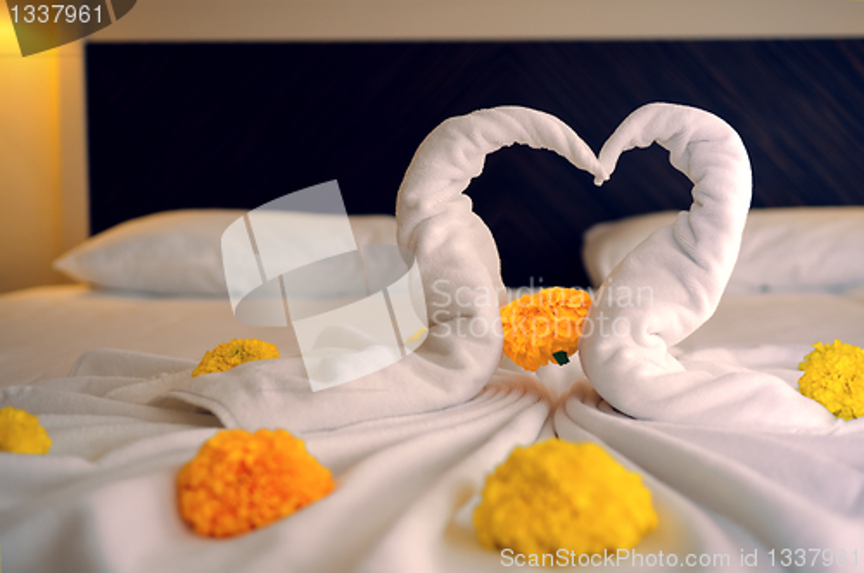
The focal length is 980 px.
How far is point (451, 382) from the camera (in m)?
0.79
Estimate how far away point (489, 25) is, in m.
1.96
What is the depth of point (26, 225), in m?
2.02
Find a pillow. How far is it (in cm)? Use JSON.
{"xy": [196, 251], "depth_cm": 163.6}
